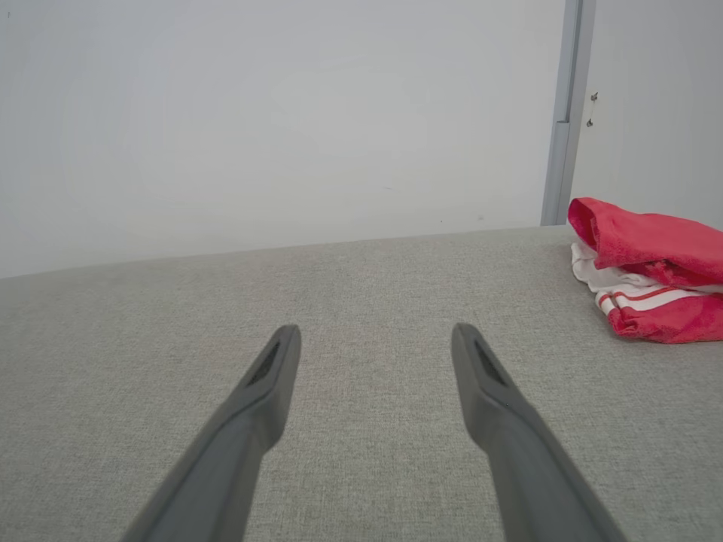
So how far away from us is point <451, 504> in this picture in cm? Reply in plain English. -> In camera coordinates, point <451, 504> has a depth of 18.3 centimeters.
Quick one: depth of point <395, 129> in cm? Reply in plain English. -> As far as I can tell, point <395, 129> is 57.9 centimeters from the camera.
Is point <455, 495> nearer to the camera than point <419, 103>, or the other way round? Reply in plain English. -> Out of point <419, 103> and point <455, 495>, closest to the camera is point <455, 495>.
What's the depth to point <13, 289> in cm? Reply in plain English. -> The range from the camera to point <13, 289> is 48.7 centimeters.
